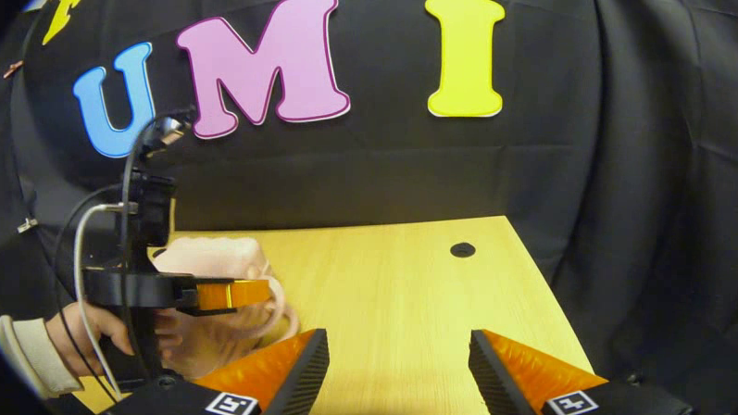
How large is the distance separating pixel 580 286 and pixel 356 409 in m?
0.745

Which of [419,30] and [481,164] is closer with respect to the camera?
[419,30]

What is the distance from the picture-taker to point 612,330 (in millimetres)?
566

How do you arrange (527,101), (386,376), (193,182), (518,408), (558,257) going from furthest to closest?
(558,257), (193,182), (527,101), (386,376), (518,408)

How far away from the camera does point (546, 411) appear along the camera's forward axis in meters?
0.057

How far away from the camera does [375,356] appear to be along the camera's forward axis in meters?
0.387

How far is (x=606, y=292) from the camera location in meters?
0.595

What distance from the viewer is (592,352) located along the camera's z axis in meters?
0.629

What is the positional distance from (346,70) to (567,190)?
624 mm

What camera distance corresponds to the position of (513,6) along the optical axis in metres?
0.425

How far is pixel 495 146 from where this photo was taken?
1.978 ft

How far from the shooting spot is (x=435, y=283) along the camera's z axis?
52.4cm

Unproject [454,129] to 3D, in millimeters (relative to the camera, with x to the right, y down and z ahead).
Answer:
(176, -186, 584)

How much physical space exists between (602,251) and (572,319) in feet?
0.951

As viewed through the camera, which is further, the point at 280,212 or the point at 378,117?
the point at 280,212

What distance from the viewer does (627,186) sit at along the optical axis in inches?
20.04

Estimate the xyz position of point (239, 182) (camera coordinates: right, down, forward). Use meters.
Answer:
(-0.313, -0.069, 0.667)

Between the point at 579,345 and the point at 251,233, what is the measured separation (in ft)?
2.640

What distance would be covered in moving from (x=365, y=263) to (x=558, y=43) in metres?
0.705

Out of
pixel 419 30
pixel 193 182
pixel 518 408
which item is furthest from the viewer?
pixel 193 182

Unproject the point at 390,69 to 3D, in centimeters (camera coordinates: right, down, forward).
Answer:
(3.7, -30.2, 51.6)

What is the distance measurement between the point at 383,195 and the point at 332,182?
0.398ft

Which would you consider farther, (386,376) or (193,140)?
(193,140)
